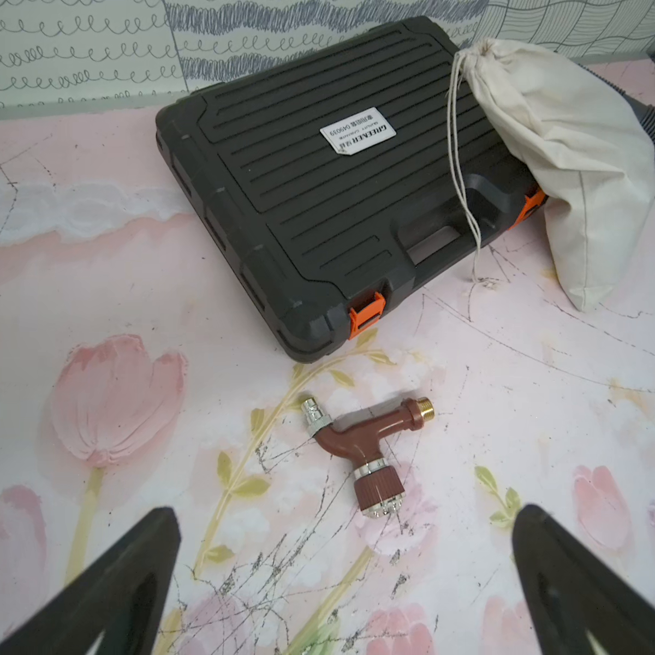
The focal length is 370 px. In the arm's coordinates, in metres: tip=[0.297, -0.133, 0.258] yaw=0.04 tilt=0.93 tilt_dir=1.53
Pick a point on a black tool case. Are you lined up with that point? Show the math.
Black tool case: pixel (335, 230)
Going straight down, the gripper lands at: (318, 516)
Gap right in the image: about 0.006 m
Gap up in the image: about 0.210 m
Image right, in the arm's axes = (cos(yaw), sin(yaw)) = (cos(0.04), sin(0.04)) = (0.999, 0.040)
Image up, in the arm's axes = (-sin(yaw), cos(yaw)) = (-0.040, 0.999)
Move = gap right * image right + gap up * image up = 0.006 * (0.999, 0.040) + 0.210 * (-0.040, 0.999) = (-0.002, 0.210) m
Target = tip + move = (0.297, -0.133) + (-0.002, 0.210) = (0.295, 0.077) m
Distance to move = sqrt((-0.002)^2 + 0.210^2) = 0.210 m
Lined up (within 0.02 m)? 0.210 >= 0.02, so no
